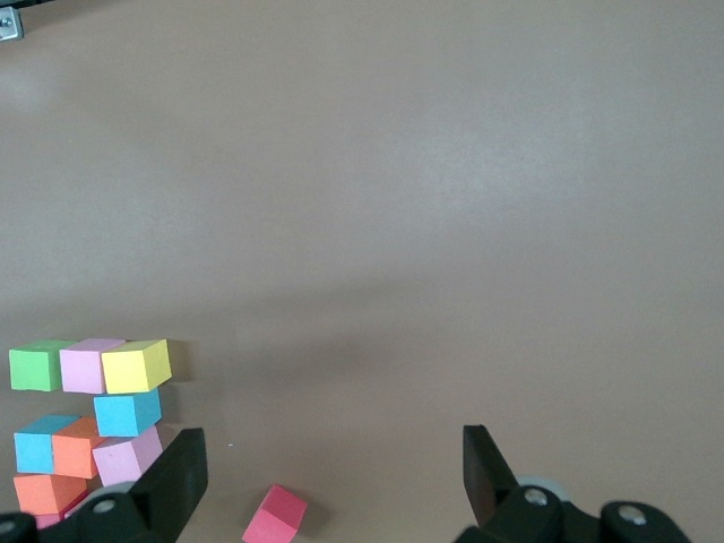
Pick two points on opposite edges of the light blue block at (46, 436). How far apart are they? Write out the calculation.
Actual size ≈ 8.8 cm
Endpoints: (46, 415), (46, 473)
Size in the image = 473 - 415 = 58 px
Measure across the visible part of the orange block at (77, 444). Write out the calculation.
Actual size ≈ 8.4 cm
Endpoints: (73, 476), (81, 417)
Size in the image = sqrt((81 - 73)^2 + (476 - 417)^2) = 60 px
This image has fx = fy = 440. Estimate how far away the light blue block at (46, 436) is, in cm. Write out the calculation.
Distance from the camera = focal length * actual size / size in the image = 440 * 8.8 / 58 = 66.8 cm
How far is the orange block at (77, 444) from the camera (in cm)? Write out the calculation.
Distance from the camera = focal length * actual size / size in the image = 440 * 8.4 / 60 = 61.6 cm
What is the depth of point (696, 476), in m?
0.588
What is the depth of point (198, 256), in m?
0.631
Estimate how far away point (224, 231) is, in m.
0.622
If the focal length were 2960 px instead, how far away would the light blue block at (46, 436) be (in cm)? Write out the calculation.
Distance from the camera = focal length * actual size / size in the image = 2960 * 8.8 / 58 = 449.1 cm
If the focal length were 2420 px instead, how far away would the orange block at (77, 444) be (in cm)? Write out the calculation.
Distance from the camera = focal length * actual size / size in the image = 2420 * 8.4 / 60 = 338.8 cm
